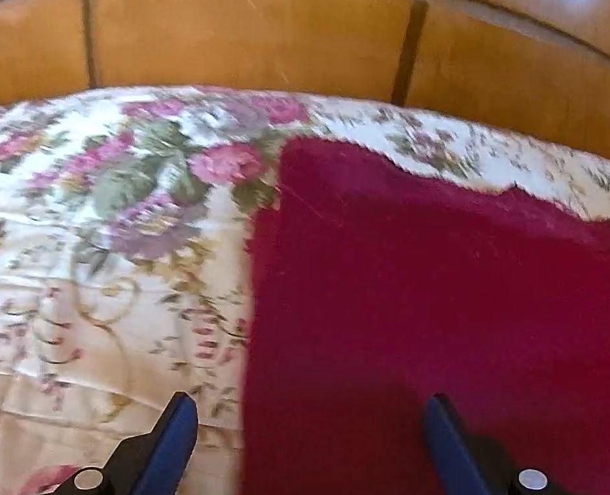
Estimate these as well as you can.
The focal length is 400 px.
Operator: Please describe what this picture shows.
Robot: A dark red piece of fabric lies on a cream floral cover in front of an orange-brown paneled or tiled surface, with two dark gripper fingers at the lower edge.
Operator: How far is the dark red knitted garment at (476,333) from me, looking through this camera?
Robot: 15.3 centimeters
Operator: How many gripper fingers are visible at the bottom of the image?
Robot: Two gripper fingers
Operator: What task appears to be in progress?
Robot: Possibly handling or folding the dark red fabric
